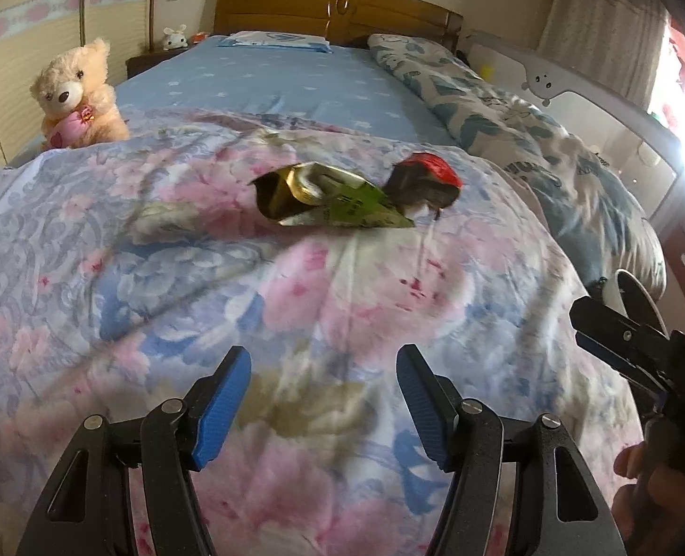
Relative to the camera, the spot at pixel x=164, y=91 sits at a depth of twenty-three inches.
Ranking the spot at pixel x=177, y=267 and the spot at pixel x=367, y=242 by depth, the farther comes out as the spot at pixel x=367, y=242.
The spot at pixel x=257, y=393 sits five inches from the camera.
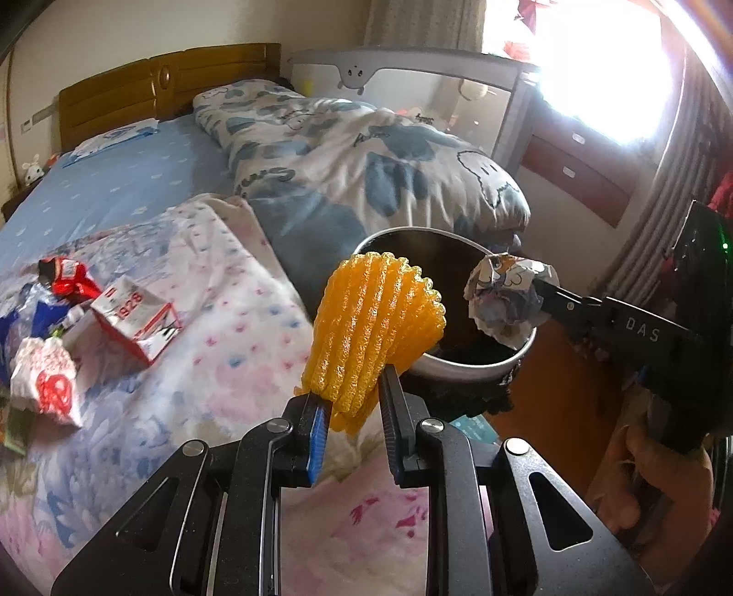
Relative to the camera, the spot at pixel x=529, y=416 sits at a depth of thirty-four inches.
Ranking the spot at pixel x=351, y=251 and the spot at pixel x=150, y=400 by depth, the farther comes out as the spot at pixel x=351, y=251.
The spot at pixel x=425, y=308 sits five inches from the camera.
